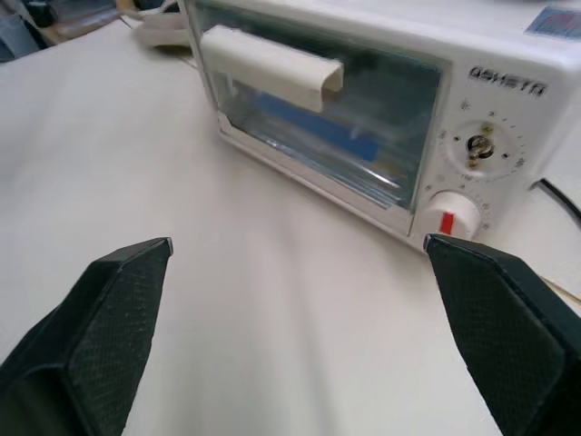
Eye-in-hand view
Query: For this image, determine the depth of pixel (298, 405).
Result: The camera sees pixel (298, 405) at a depth of 0.245 meters.
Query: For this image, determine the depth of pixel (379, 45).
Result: The camera sees pixel (379, 45) at a depth of 0.214 meters.
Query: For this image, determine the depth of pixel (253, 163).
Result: The camera sees pixel (253, 163) at a depth of 0.407 meters.
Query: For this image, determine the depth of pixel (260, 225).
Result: The camera sees pixel (260, 225) at a depth of 0.349 meters.
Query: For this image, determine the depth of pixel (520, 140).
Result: The camera sees pixel (520, 140) at a depth of 0.187 meters.
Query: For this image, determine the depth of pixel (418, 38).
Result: The camera sees pixel (418, 38) at a depth of 0.202 meters.
